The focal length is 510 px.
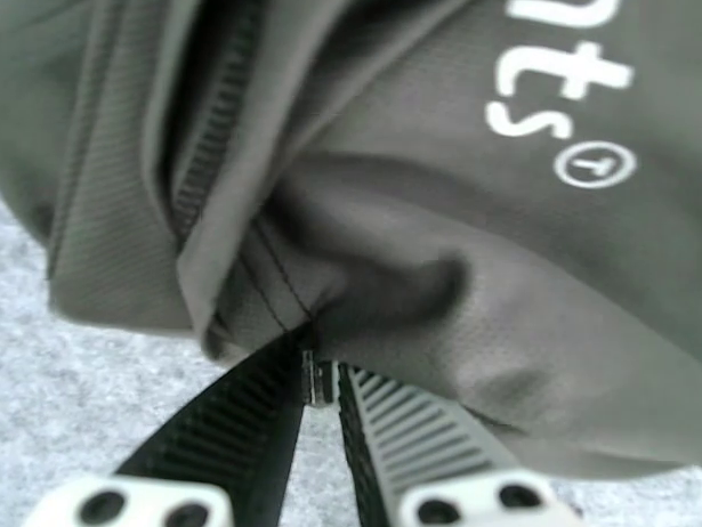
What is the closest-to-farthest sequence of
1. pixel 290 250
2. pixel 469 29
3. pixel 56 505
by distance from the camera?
pixel 56 505 < pixel 469 29 < pixel 290 250

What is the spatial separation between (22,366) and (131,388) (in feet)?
0.104

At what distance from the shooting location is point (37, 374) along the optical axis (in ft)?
0.502

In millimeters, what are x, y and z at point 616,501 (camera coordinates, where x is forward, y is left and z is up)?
(174, -89, -80)

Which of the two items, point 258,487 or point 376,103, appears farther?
point 376,103

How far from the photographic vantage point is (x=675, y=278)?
5.57 inches

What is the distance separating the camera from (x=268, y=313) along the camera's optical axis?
0.133 meters

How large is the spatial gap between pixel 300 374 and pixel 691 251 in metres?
0.108

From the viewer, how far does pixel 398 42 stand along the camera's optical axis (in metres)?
0.095

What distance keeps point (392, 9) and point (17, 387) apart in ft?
0.491

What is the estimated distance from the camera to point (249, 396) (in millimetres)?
104

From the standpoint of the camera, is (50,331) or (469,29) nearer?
(469,29)

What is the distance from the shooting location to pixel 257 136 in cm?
10.3

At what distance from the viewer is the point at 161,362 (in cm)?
15.1

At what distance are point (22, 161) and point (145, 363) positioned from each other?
0.063 metres

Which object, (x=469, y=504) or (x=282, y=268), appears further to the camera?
(x=282, y=268)

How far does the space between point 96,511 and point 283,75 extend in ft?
0.255

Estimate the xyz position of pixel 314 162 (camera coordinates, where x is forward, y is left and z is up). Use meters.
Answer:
(0.116, 0.008, 0.023)

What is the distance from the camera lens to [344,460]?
0.555 ft

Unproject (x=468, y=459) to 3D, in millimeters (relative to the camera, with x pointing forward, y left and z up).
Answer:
(84, -19, -32)

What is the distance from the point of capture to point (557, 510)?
7.0cm

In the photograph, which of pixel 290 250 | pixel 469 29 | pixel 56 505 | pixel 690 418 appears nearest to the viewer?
pixel 56 505

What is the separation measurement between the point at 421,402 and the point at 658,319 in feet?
0.279
